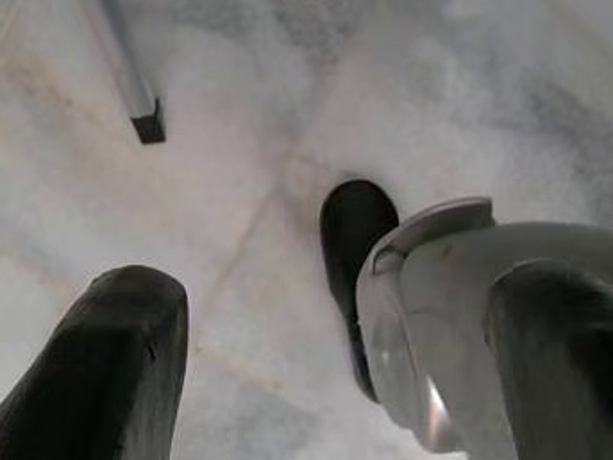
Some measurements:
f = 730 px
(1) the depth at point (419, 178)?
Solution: 62.2 cm
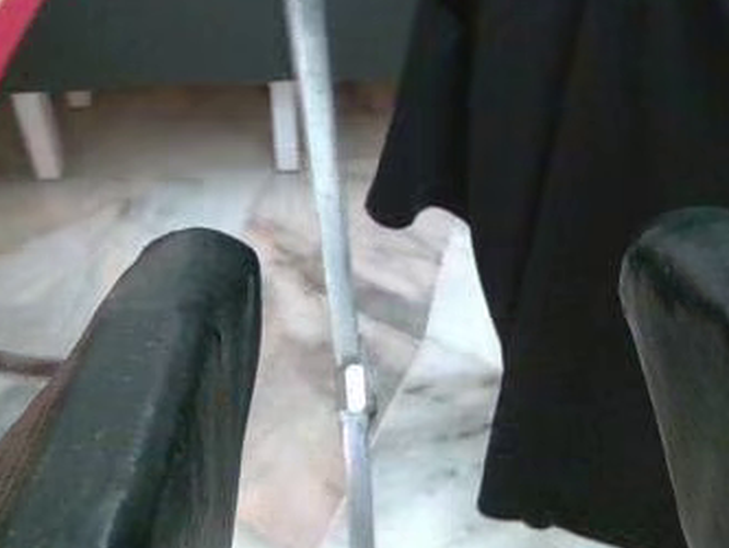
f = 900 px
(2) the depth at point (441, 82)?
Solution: 64.6 cm
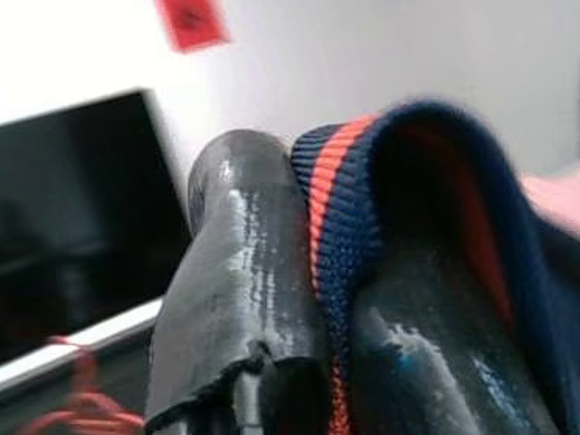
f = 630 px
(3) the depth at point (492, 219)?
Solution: 6.6 cm
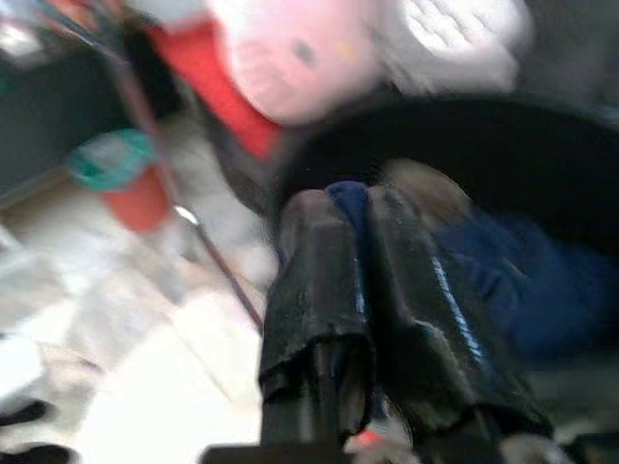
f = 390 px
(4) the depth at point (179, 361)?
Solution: 96.2 cm
